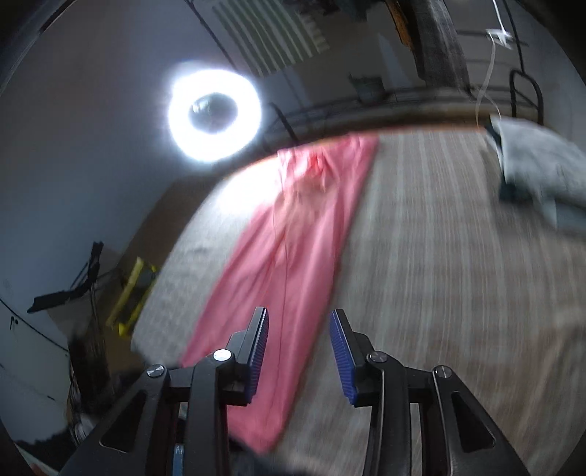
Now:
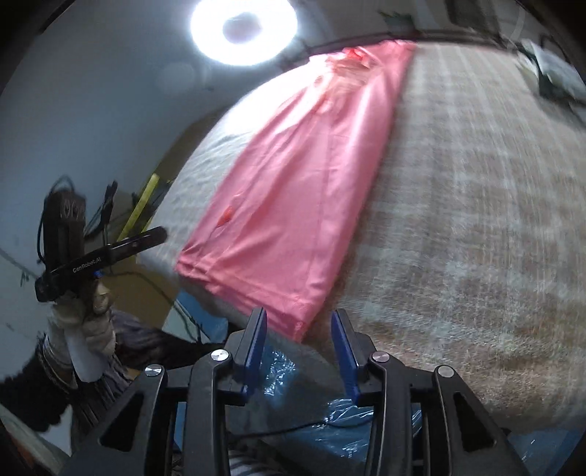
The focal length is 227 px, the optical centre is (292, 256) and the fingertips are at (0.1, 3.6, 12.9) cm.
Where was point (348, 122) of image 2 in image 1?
[300, 272]
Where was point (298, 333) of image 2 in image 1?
[267, 448]
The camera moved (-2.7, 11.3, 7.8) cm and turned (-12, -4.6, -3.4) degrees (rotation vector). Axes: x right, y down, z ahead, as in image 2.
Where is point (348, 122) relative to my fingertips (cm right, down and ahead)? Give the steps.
Same point in image 1: (300, 272)
Lens distortion: too large to triangulate
Depth by eye ≈ 20.4 cm
Right of the camera ≈ 5.9 cm
Down from the camera ≈ -14.1 cm
Offset = (right, down, depth) - fingertips = (5.9, -14.1, 20.4) - (0.1, 3.6, 12.9) = (5.8, -17.7, 7.5) cm
Between the fingers? no
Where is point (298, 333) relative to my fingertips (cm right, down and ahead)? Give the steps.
Same point in image 1: (267, 448)
Lens distortion: too large to triangulate
Depth by eye ≈ 14.2 cm
Right of the camera ≈ 0.4 cm
Down from the camera ≈ 5.1 cm
Offset = (right, down, depth) - fingertips = (0.4, 5.1, 14.2) - (0.1, 3.6, 12.9) = (0.3, 1.5, 1.3) cm
Between the fingers? maybe
